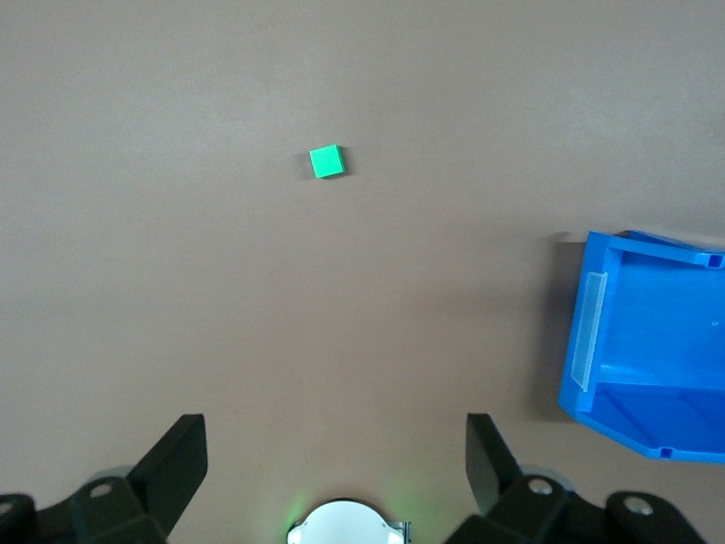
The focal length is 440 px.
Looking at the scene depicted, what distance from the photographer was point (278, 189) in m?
0.590

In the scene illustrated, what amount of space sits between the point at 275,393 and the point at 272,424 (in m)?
0.053

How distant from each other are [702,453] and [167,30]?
2.655ft

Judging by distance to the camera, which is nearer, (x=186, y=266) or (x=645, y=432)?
(x=645, y=432)

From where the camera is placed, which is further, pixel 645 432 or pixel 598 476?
pixel 598 476

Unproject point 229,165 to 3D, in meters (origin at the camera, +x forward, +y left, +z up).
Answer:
(0.586, 0.176, 0.141)

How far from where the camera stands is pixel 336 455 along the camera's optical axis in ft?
2.224

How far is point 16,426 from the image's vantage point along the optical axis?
2.284ft

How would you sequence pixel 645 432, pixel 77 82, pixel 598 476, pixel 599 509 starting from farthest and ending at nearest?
pixel 598 476 → pixel 77 82 → pixel 645 432 → pixel 599 509

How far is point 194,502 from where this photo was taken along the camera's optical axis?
0.714 metres

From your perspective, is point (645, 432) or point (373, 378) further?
point (373, 378)

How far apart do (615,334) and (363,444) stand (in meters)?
0.397

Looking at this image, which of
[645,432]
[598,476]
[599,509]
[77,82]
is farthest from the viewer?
[598,476]

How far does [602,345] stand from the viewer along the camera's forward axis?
0.543 m

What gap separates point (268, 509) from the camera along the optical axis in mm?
708

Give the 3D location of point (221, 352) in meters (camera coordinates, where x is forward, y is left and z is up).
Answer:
(0.648, 0.207, -0.118)

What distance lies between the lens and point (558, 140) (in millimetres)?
556

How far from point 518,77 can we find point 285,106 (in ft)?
0.960

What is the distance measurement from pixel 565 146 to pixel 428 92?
0.187 m

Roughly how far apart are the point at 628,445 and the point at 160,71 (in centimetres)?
73.5

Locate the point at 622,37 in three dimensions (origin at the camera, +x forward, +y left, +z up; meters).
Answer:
(0.525, -0.311, 0.281)

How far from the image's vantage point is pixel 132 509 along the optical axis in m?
0.097

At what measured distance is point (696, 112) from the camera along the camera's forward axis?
1.772ft
